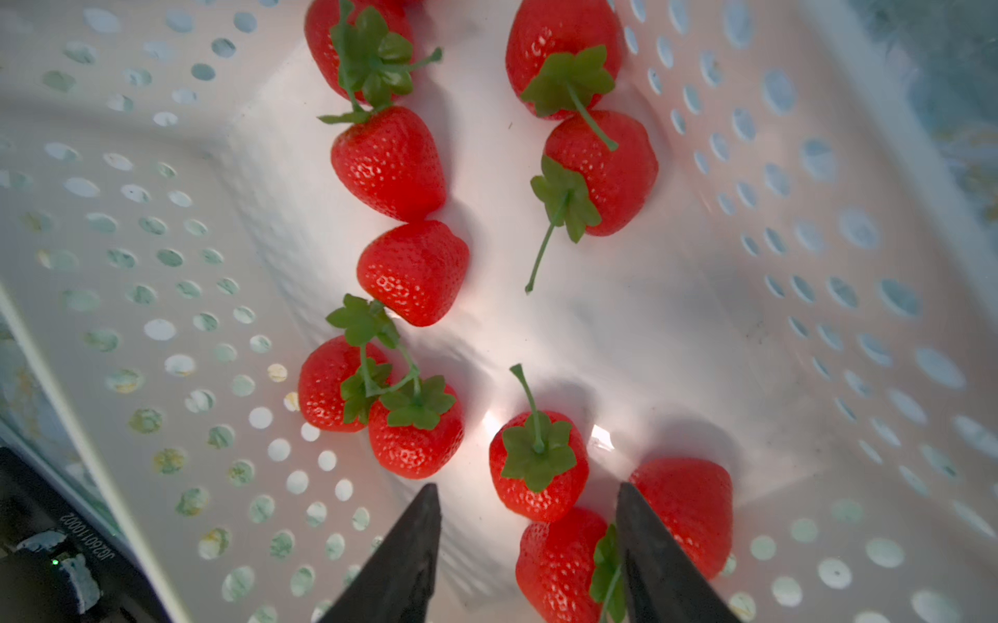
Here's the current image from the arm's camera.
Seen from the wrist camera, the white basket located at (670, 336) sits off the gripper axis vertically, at 12 mm up.
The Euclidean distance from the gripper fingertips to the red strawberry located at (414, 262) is 89 mm.
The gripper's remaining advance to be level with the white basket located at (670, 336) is 64 mm.
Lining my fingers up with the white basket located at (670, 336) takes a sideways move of 64 mm to the right.
